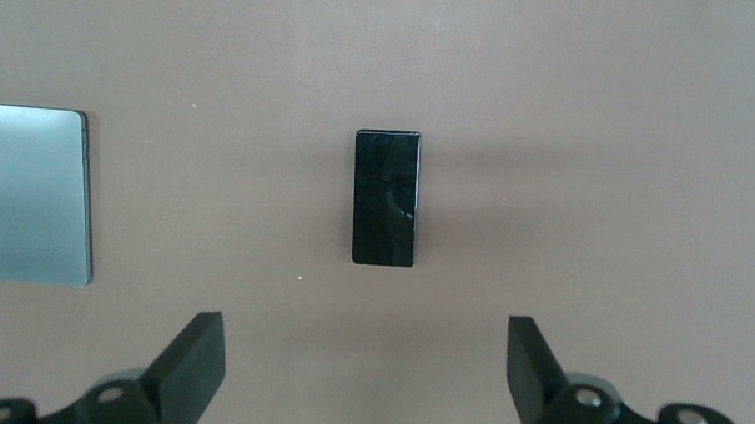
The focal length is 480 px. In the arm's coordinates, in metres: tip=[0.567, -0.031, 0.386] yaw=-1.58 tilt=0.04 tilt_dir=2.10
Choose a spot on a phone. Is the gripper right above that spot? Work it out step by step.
Phone: pixel (387, 155)
Going straight down, the gripper lands at: (399, 159)
Error right in the image ≈ -0.013 m
Error up in the image ≈ 0.006 m
Image right, in the arm's axes = (cos(yaw), sin(yaw)) = (cos(-1.58), sin(-1.58)) = (-0.009, -1.000)
Image up, in the arm's axes = (-sin(yaw), cos(yaw)) = (1.000, -0.009)
Move = error right × image right + error up × image up = -0.013 × (-0.009, -1.000) + 0.006 × (1.000, -0.009) = (0.006, 0.013) m
New position = tip + move = (0.567, -0.031) + (0.006, 0.013) = (0.573, -0.018) m
Length of the move = √(0.006² + 0.013²) = 0.014 m
Lined up (within 0.02 m)? 0.014 < 0.02, so yes
